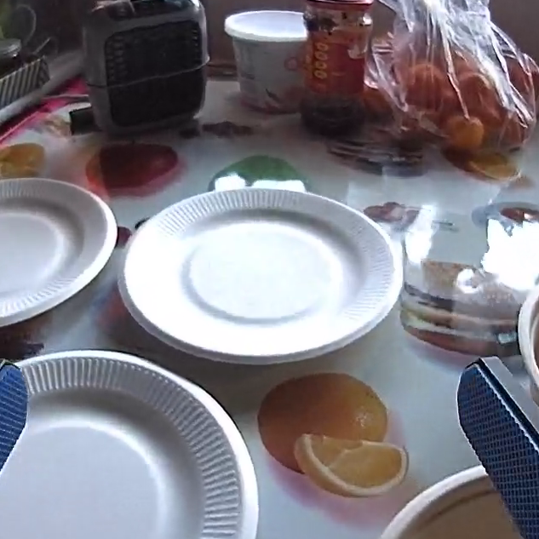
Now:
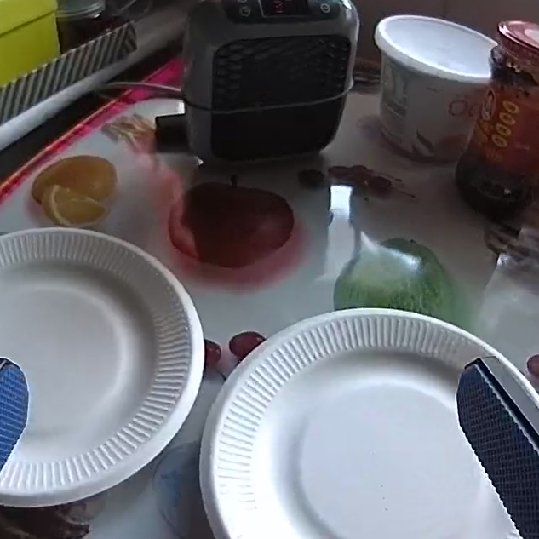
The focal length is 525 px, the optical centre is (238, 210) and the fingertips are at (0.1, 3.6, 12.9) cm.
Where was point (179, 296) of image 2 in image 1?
[96, 202]
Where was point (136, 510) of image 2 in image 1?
[78, 324]
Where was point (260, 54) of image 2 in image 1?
[136, 40]
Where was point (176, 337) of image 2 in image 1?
[96, 224]
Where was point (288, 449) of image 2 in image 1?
[183, 266]
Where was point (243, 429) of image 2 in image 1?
[147, 259]
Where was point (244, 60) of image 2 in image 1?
[125, 46]
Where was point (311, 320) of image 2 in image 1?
[190, 198]
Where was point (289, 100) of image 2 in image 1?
[162, 72]
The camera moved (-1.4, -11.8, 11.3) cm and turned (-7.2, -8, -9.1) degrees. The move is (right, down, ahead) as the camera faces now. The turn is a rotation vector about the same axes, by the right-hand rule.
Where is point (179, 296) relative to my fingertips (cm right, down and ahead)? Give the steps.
In image 1: (96, 202)
Lens distortion: small
With the camera's turn undone = (96, 202) rotated by (7.2, 8, 9.1) degrees = (179, 120)
Disparity in y = 120 − 296 = -176 px
Pixels from centre = 120 − 210 = -90 px
Depth = (focal length × move down − pixels from centre × move ahead) / disparity = (525 × (-11.8) − (-90) × 11.3) / (-176) = (-6195 − (-1017)) / (-176) = -5178 / (-176) = 29.4 cm
Right of the camera = (x − centre x) × depth / focal length = (179 − 238) × 29.4 / 525 = -3.3 cm
Down from the camera = (y − centre y) × depth / focal length = (296 − 210) × 29.4 / 525 = 4.8 cm
Offset = (right, down, depth) − fingertips = (-3.3, 4.8, 29.4) − (0.1, 3.6, 12.9) = (-3.4, 1.2, 16.5) cm
Between the fingers? no
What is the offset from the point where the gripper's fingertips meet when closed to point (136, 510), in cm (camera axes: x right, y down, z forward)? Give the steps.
In image 1: (78, 324)
Lens distortion: too large to triangulate
Estimated depth ≈ 20.7 cm
Right of the camera ≈ -4.6 cm
Down from the camera ≈ 13.6 cm
Offset = (right, down, depth) − fingertips = (-4.6, 13.6, 20.7) − (0.1, 3.6, 12.9) = (-4.7, 10.0, 7.8) cm
Between the fingers? no
